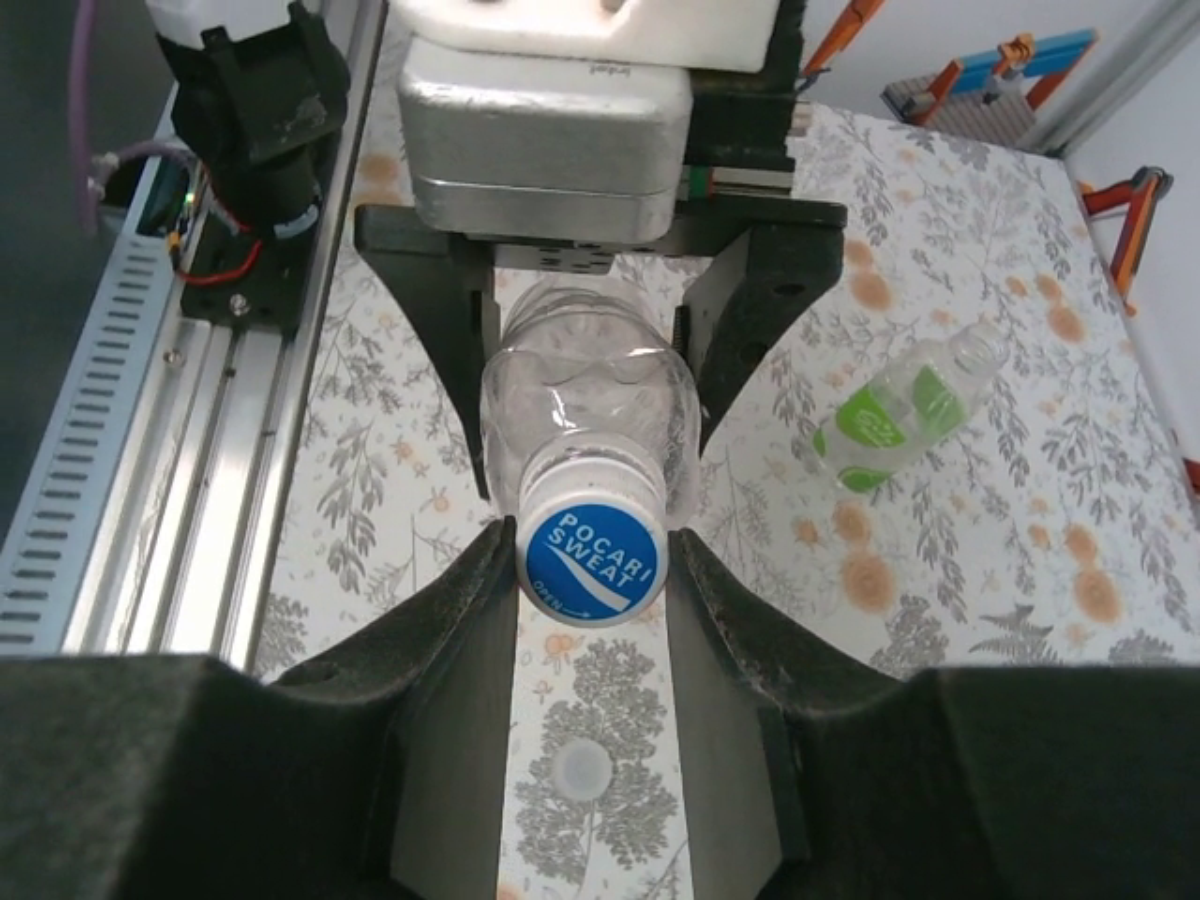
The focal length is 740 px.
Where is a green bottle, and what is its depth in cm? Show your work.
Pixel: (927, 392)
Endpoints: (886, 364), (942, 440)
Apparent span = sqrt((942 - 886)^2 + (440 - 364)^2) = 94 px
Physical span ≈ 5.6 cm
Distance = focal length * physical span / apparent span = 740 * 5.6 / 94 = 44.1 cm
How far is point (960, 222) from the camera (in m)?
0.704
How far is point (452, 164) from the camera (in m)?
0.108
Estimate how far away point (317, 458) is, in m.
0.447
